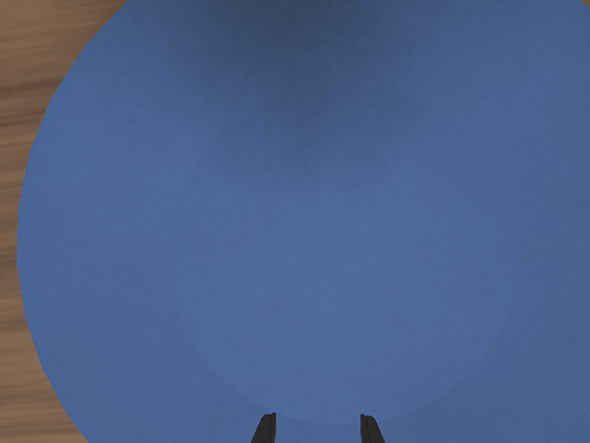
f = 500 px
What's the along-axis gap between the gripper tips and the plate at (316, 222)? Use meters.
Roughly 0.101 meters.
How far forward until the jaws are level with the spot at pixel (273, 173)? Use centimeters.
Roughly 10.1 centimeters.
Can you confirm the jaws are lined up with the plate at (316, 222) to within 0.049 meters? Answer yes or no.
Yes.
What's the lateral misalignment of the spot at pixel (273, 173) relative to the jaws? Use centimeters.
1.9 centimeters left.
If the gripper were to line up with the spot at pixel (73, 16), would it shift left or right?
Left.
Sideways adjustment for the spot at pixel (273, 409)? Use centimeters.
2.0 centimeters left.
